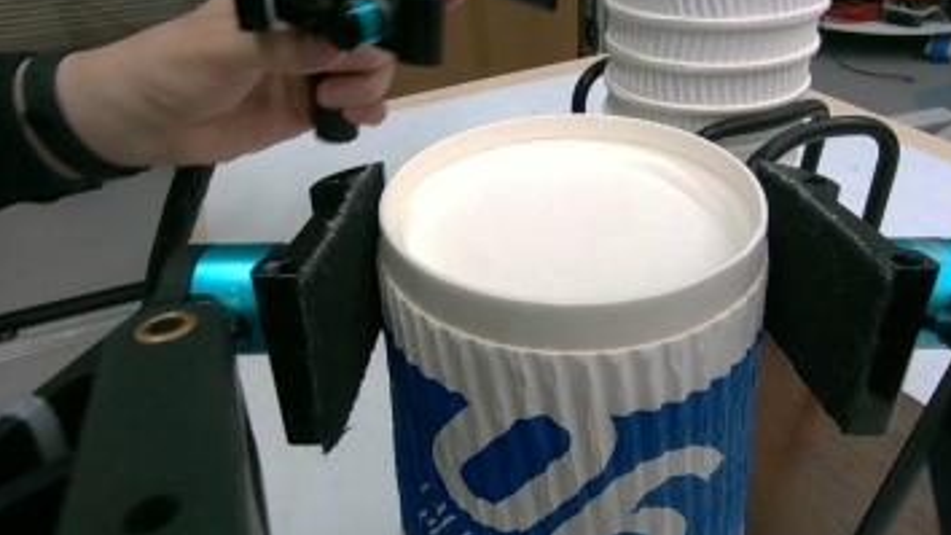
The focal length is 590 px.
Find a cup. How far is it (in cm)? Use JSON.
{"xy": [573, 224], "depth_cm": 9.1}
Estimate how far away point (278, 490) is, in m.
0.233
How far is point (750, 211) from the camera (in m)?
0.092
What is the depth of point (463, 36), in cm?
189.7
